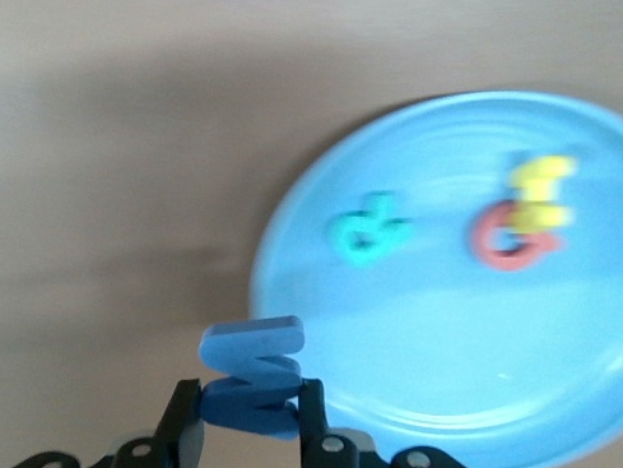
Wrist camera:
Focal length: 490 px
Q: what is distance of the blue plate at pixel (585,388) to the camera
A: Approximately 0.254 meters
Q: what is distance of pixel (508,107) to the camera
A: Approximately 0.204 meters
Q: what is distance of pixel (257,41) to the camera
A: Approximately 0.210 meters
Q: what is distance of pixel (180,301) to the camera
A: Approximately 0.255 meters
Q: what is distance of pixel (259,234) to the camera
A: Approximately 0.241 meters
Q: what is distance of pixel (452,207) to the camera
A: Approximately 0.230 meters
